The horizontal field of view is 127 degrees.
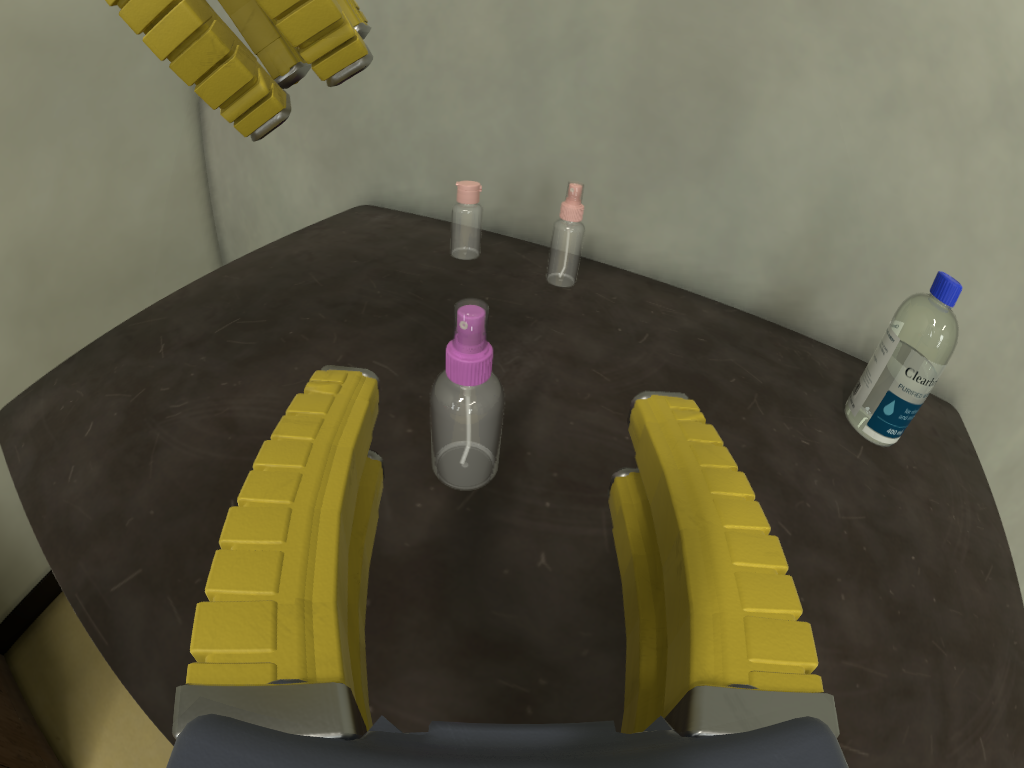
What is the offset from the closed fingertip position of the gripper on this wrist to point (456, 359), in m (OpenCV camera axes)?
(-0.024, -0.032, 0.076)

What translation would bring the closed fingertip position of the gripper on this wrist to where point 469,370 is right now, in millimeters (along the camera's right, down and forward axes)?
(-18, -27, 78)

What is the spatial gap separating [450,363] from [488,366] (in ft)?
0.062

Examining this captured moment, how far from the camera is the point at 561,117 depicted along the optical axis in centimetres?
47.9

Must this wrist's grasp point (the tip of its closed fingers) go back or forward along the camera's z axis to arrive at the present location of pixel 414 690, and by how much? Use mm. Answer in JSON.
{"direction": "forward", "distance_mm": 30}

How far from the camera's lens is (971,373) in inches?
14.83

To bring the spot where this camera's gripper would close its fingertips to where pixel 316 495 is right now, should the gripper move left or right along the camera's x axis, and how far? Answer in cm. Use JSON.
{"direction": "left", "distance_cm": 3.5}

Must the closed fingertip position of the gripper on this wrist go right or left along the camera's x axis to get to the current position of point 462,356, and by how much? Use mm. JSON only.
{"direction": "left", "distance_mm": 21}

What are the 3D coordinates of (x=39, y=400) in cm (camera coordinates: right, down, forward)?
(-44.3, 1.5, 27.0)

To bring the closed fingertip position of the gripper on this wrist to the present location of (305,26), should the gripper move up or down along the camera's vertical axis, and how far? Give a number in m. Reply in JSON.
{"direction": "up", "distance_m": 0.115}

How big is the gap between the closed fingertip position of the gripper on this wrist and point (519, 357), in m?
0.241

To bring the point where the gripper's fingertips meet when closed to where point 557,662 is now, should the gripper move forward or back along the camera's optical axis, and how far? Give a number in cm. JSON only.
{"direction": "forward", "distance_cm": 4.8}

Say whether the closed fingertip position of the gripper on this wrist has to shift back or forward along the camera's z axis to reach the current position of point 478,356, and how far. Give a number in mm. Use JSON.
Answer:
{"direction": "forward", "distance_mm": 77}

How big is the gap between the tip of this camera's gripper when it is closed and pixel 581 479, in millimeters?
154

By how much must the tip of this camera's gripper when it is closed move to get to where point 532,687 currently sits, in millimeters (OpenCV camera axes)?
(13, 121, 37)

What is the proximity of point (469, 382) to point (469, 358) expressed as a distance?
1.3cm

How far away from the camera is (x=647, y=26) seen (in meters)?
0.375

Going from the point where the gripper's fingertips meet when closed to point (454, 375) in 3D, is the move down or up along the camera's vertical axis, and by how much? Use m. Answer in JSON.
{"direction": "up", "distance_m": 0.024}

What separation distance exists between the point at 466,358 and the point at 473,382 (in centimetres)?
1.4

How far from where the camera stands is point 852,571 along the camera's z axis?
9.18 inches
